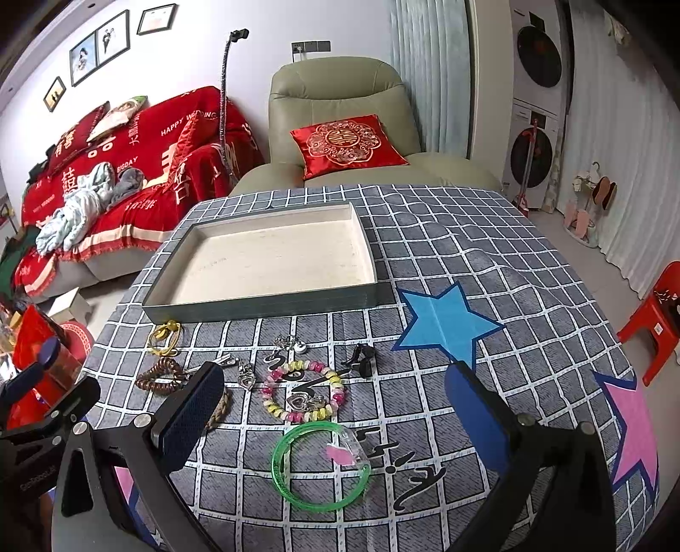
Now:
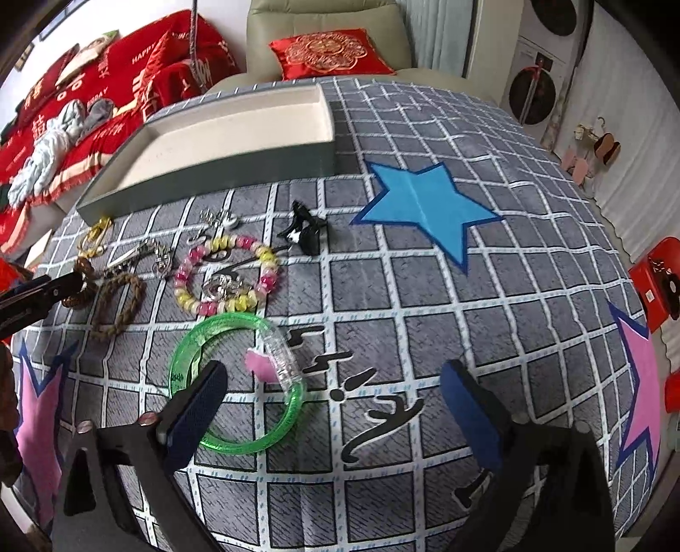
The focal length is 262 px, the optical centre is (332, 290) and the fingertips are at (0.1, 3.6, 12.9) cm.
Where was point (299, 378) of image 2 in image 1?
[367, 461]
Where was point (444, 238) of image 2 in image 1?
[458, 354]
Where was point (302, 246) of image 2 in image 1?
[360, 371]
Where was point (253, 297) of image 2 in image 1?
[330, 409]
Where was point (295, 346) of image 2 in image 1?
[361, 441]
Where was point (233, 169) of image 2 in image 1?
[295, 301]
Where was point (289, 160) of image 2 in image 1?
[341, 296]
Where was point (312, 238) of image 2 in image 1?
[366, 364]
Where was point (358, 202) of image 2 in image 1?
[396, 330]
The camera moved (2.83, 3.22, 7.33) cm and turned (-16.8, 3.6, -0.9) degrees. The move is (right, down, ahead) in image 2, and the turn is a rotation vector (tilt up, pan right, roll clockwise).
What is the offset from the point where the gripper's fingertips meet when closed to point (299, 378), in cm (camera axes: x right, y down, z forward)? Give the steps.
In image 1: (367, 461)
Lens distortion: too large to triangulate
Depth ~ 11.5 cm
Right of the camera ~ -1.5 cm
Down from the camera ~ 4.1 cm
From the fingertips = (right, down, depth) - fingertips = (-1.5, 4.1, 11.5) - (0.1, 3.6, 12.9) = (-1.6, 0.5, -1.4) cm
If I closed now, would that point be between the fingertips? yes
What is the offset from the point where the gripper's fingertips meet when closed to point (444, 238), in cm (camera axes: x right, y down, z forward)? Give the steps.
In image 1: (458, 354)
Lens distortion: too large to triangulate
Depth ~ 17.5 cm
Right of the camera ~ 8.1 cm
Down from the camera ~ -3.7 cm
From the fingertips = (right, down, depth) - fingertips = (8.1, -3.7, 17.5) - (0.1, 3.6, 12.9) = (8.0, -7.3, 4.6) cm
If I closed now, would that point be between the fingertips? no
